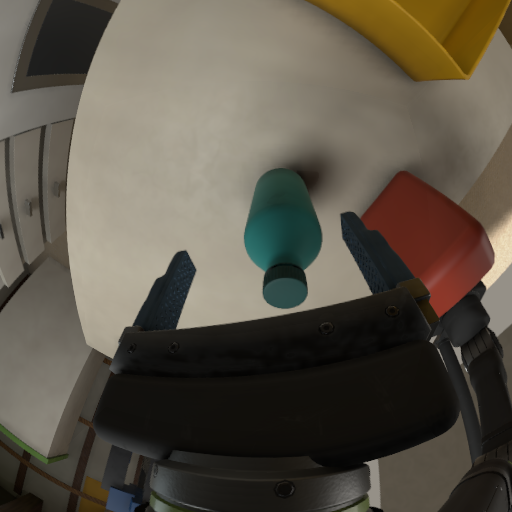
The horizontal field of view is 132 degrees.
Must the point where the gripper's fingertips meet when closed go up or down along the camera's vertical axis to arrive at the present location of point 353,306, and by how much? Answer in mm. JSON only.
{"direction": "down", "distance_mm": 24}

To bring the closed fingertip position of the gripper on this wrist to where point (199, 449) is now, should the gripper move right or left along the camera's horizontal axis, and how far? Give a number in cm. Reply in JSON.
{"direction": "left", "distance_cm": 1.8}

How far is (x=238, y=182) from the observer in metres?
0.34

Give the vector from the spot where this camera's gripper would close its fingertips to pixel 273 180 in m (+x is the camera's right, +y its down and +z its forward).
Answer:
(0.017, -0.084, 0.109)

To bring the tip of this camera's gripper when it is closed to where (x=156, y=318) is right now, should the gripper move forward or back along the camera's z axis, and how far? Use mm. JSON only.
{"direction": "back", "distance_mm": 48}

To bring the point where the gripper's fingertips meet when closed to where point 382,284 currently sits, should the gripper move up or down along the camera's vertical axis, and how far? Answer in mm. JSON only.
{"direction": "down", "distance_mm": 21}

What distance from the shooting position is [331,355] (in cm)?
5.2

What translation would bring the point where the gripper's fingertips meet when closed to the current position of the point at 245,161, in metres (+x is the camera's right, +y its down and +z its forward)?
(-0.021, -0.133, 0.159)

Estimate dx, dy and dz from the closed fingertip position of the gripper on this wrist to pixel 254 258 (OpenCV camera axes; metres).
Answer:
(-0.006, 0.011, 0.054)

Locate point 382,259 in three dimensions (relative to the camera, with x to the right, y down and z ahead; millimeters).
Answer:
(58, 2, 91)

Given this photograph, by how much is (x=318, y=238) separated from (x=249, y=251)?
6.7 centimetres

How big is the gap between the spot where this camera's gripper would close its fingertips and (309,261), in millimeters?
63

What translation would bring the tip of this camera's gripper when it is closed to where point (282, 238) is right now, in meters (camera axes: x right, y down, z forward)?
(0.017, -0.006, 0.029)

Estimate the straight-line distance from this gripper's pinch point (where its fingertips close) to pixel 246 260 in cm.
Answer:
27.2

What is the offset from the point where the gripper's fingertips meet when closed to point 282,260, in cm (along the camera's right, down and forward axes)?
(1.6, 1.2, 1.8)

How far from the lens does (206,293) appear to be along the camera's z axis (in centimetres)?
48.9

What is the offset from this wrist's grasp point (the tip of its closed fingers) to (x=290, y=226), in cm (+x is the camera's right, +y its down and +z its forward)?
(2.5, -1.6, 3.3)

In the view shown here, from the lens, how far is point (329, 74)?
0.22 m

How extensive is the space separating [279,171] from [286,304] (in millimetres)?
200

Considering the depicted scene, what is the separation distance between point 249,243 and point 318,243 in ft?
0.21
